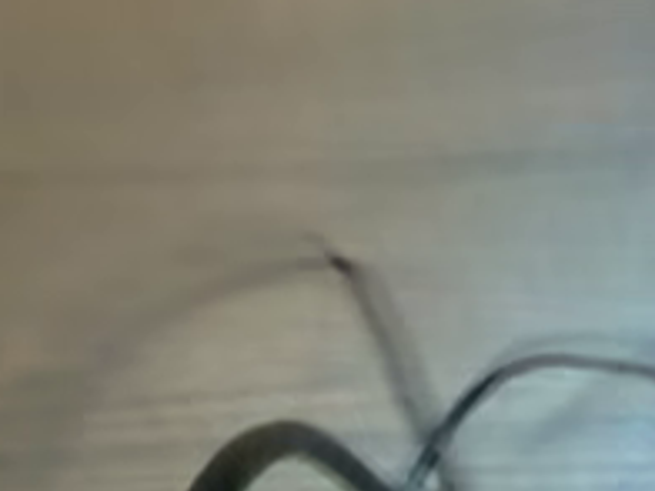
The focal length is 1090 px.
Operator: The point at 68,205 vs the point at 382,479, which is nearer the lens? Use a full sentence.
Robot: Of the point at 68,205 and the point at 382,479, the one in front from the camera's view is the point at 382,479.
Operator: How far is the point at 105,379 from where the picture was taken? Use a full sentence.
Robot: Along the camera's viewing axis, the point at 105,379 is 483 millimetres out.
Operator: Camera-to-point at 182,362 range? Use a full sentence.
Robot: Measured from the camera, the point at 182,362 is 472 millimetres away.
